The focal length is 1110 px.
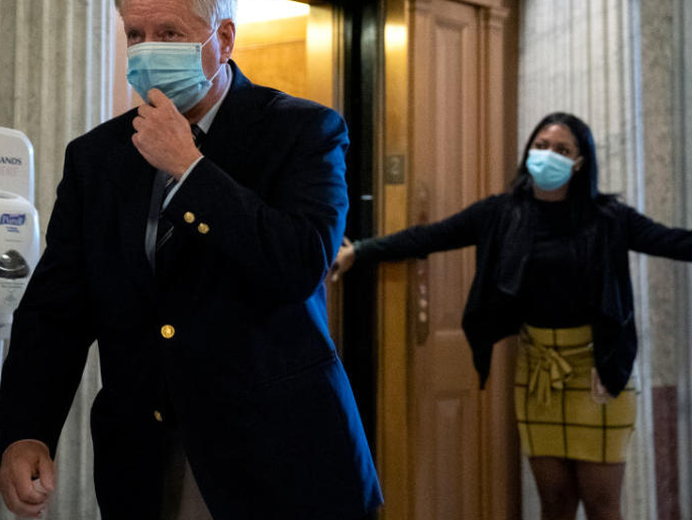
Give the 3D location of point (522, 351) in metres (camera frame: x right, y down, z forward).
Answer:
(0.60, 0.31, 3.76)

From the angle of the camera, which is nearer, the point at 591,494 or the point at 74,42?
the point at 74,42

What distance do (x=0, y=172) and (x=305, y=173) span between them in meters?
1.09

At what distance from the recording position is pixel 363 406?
14.3ft

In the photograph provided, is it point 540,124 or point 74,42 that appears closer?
point 74,42

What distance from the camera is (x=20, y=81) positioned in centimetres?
280

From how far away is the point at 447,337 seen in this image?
14.5ft

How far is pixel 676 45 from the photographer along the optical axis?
5076mm

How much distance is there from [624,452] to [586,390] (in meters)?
0.25

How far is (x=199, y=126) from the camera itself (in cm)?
173

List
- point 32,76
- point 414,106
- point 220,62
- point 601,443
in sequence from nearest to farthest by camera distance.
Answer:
point 220,62 < point 32,76 < point 601,443 < point 414,106

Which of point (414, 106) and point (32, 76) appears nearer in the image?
point (32, 76)

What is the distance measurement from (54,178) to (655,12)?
10.5 ft

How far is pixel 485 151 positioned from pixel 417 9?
0.65 m

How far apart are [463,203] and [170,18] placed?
289 centimetres

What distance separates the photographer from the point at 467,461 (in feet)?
14.6

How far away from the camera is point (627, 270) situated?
3.70 meters

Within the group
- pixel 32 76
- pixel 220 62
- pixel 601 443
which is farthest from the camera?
pixel 601 443

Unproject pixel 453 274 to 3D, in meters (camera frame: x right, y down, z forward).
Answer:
(0.43, 0.06, 4.44)

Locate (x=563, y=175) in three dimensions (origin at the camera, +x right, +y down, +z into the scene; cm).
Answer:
(73, -28, 372)

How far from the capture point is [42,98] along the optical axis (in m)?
2.83

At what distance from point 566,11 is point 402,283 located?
56.1 inches

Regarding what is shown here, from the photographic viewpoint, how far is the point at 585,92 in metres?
4.69
